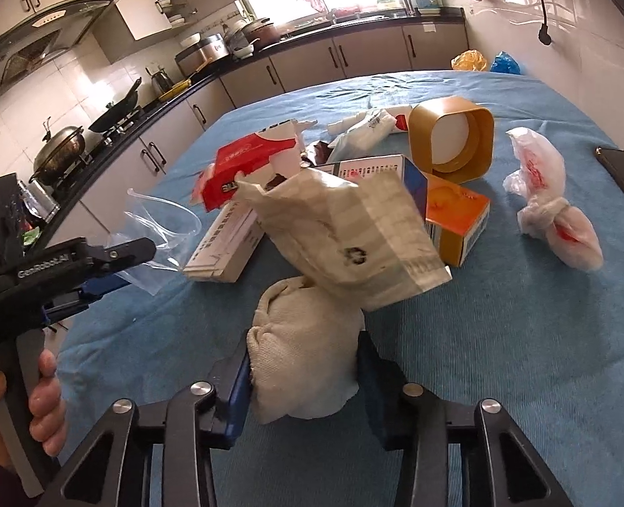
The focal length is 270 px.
Input: Depth-wise, the point at 331,80 or the long white box at 225,244: which comes first?
A: the long white box at 225,244
B: the point at 331,80
Output: A
Input: I need to know which of the white cloth wad at 304,354 and the gold square holder at 452,138 is farther from the camera.
A: the gold square holder
B: the white cloth wad
Output: A
Input: How much distance separates the camera from the paper bag at 353,235?
A: 73 millimetres
B: 106 millimetres
C: 50 millimetres
Output: A
Input: Give me the range from the camera to the white bottle at 366,127.
A: 110 millimetres
B: 161 millimetres
Output: B
Input: Work out whether the point at 255,46 or the point at 315,291 is the more distant one.
A: the point at 255,46
B: the point at 315,291
Output: A
